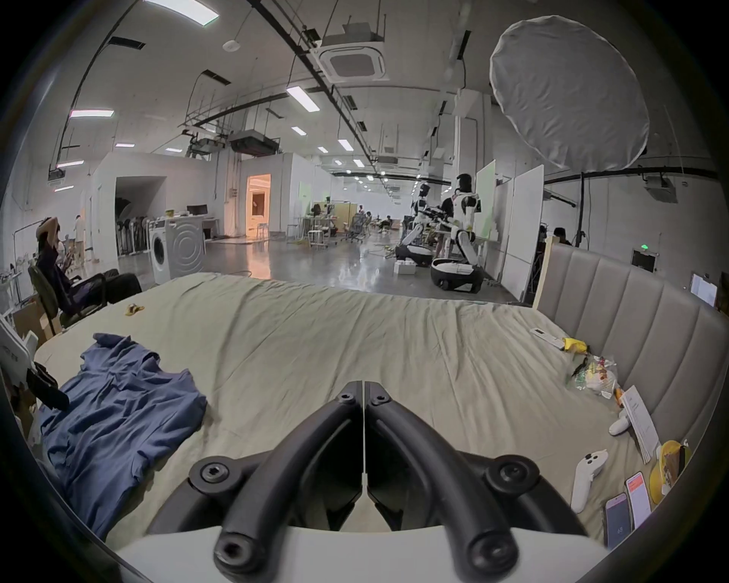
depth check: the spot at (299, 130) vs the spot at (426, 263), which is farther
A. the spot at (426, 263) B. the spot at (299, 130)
B.
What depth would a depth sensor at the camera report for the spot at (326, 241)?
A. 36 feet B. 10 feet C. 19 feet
C.
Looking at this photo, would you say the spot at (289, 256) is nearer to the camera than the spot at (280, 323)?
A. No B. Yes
A.
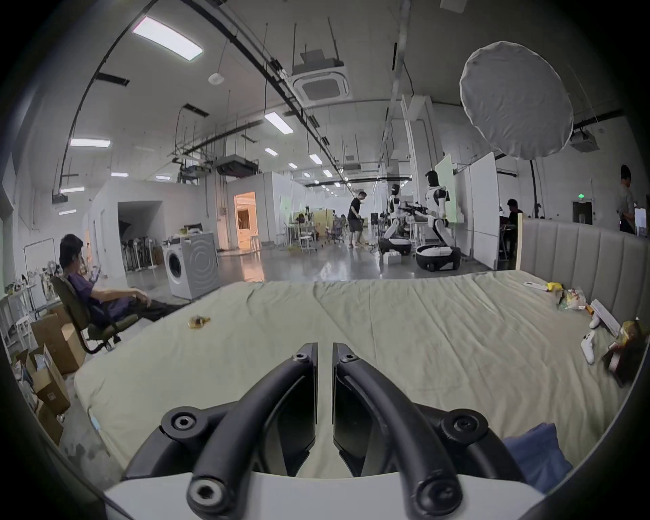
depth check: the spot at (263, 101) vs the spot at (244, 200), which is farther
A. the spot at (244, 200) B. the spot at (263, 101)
A.
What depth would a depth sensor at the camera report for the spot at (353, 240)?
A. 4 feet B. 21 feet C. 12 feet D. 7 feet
B.
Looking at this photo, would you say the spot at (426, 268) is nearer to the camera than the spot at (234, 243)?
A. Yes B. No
A.
